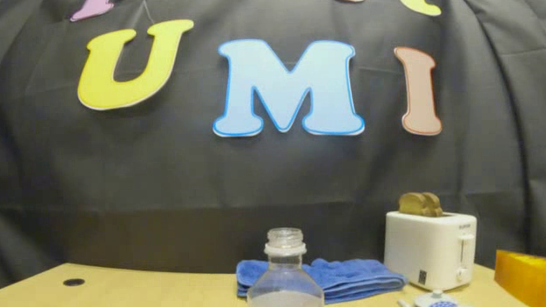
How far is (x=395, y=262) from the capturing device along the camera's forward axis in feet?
1.860

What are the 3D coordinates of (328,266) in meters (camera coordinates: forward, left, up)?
(0.592, -0.131, -0.299)

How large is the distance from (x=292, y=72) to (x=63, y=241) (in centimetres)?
85.8

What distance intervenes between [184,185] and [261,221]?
216mm

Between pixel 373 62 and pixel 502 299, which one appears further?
pixel 373 62

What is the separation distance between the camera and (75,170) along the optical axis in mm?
658

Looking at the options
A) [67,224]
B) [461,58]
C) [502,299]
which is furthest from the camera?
[461,58]

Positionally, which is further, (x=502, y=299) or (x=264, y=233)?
(x=264, y=233)

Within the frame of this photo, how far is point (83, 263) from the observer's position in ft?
2.010

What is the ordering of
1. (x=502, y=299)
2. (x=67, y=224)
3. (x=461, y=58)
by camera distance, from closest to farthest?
(x=502, y=299) < (x=67, y=224) < (x=461, y=58)

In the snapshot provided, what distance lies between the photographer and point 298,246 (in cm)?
20.6

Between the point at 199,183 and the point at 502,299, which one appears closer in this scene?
the point at 502,299

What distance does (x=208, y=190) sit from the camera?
0.656 metres

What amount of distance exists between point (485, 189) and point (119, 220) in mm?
1074

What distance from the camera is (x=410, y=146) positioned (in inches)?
27.34

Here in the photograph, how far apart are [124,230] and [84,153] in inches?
11.08

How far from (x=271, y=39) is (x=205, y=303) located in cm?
76.8

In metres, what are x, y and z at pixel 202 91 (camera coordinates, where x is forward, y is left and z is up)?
(0.706, 0.184, 0.190)

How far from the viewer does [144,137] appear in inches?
26.73

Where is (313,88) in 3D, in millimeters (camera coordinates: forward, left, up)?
(712, -104, 199)

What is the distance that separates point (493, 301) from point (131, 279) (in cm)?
81.0

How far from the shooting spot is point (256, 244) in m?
0.635

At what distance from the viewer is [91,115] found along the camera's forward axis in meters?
0.690
